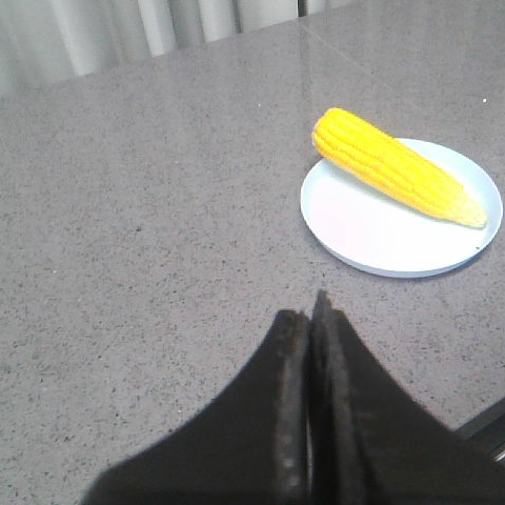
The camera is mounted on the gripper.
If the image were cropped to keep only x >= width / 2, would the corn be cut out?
No
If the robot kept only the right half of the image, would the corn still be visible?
Yes
